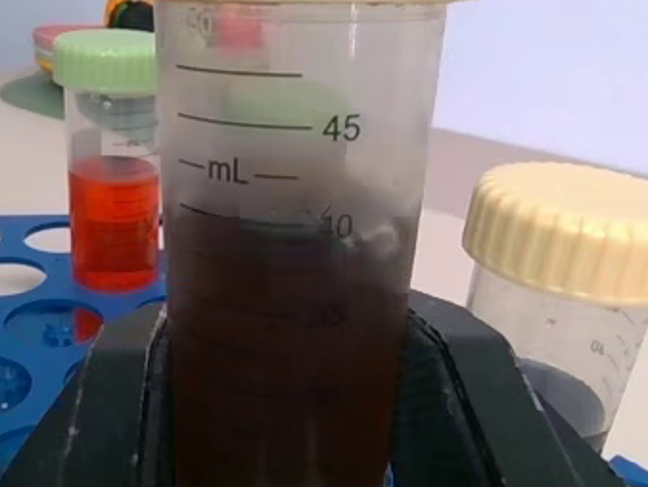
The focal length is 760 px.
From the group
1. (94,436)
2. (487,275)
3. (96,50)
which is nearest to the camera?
(94,436)

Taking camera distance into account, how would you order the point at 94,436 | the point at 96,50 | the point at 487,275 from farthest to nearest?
the point at 96,50, the point at 487,275, the point at 94,436

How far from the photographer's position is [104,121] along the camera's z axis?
20.5 centimetres

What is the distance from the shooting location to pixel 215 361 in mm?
76

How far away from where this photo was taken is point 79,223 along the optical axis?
22.1 centimetres

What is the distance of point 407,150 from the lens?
7.5 cm

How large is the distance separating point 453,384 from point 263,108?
0.108 ft

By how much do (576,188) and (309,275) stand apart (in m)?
0.071

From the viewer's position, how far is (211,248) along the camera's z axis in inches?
2.88

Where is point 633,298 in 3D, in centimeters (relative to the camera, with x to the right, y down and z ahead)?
(4.7, 0.9, 12.4)

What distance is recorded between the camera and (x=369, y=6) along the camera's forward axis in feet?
0.219

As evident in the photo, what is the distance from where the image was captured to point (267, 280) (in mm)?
72

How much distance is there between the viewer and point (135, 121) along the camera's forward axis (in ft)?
0.696

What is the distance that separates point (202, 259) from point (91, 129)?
0.145 meters

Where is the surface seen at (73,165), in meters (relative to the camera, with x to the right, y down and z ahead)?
(-0.073, -0.023, 0.214)

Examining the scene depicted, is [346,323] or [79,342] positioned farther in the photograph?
[79,342]

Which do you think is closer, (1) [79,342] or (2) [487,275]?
(2) [487,275]

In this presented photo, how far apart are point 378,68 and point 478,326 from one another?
32mm

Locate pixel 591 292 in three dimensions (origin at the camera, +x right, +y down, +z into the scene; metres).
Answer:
(0.039, 0.007, 0.120)

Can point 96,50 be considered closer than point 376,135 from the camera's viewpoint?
No

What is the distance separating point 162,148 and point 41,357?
131mm

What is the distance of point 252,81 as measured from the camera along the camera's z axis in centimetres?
6.8
